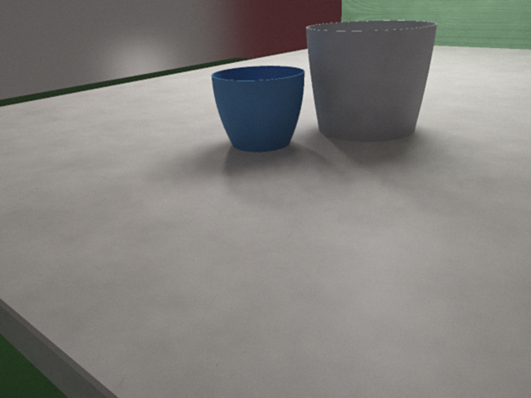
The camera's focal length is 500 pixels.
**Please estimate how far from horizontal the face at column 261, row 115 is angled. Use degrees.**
78

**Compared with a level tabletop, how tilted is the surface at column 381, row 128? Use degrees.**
80

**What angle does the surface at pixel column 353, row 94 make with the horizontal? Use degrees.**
83

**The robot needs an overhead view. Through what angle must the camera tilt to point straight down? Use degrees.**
67

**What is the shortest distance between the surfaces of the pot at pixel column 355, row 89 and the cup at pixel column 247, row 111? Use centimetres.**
1.5

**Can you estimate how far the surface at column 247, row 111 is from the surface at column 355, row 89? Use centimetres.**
10.9

